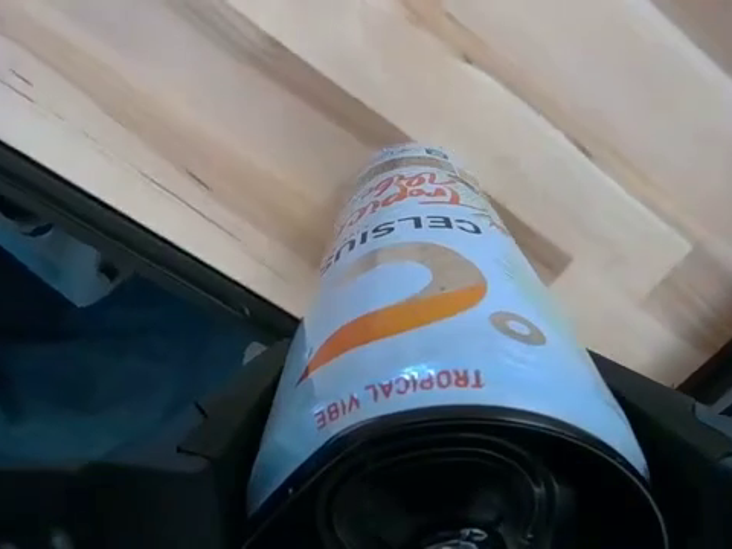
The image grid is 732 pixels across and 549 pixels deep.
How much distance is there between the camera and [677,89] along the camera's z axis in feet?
0.60

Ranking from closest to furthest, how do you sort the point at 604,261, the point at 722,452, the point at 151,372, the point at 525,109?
the point at 722,452
the point at 525,109
the point at 604,261
the point at 151,372

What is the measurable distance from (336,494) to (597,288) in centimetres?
19.1

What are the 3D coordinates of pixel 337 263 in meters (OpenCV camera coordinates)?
(-0.006, -0.002, 0.103)

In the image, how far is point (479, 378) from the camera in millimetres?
62

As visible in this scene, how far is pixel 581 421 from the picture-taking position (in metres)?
0.06

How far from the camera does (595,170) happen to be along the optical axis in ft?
0.64

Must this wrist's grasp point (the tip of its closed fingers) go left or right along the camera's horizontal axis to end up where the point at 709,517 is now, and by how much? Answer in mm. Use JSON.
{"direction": "right", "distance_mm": 26}

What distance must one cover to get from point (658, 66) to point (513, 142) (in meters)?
0.06

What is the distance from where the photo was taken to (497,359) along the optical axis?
0.214 feet

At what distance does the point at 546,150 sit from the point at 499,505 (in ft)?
0.53

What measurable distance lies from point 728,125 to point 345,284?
18.5 centimetres

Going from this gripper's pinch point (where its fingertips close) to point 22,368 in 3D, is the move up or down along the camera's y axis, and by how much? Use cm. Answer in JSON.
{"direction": "down", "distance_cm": 9.5}

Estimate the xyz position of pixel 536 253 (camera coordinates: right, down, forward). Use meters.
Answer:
(0.074, -0.009, 0.212)

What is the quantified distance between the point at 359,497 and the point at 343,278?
0.131ft

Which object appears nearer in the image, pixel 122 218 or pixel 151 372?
pixel 122 218

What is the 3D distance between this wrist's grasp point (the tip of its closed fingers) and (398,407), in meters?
0.05

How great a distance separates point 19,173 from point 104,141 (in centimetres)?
4.0

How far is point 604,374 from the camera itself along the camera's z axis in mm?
83

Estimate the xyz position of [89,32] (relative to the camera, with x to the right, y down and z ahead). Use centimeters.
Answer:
(-10.2, -8.9, 18.6)

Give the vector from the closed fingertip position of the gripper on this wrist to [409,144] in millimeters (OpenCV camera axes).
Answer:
(1, -70, 85)

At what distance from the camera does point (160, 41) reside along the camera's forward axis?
0.19 metres

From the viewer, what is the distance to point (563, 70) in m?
0.18

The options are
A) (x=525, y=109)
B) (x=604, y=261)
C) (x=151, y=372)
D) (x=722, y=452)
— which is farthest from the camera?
(x=151, y=372)

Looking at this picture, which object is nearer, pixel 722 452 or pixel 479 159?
pixel 722 452

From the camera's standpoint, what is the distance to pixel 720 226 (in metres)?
0.20

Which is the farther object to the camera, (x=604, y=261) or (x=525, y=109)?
(x=604, y=261)
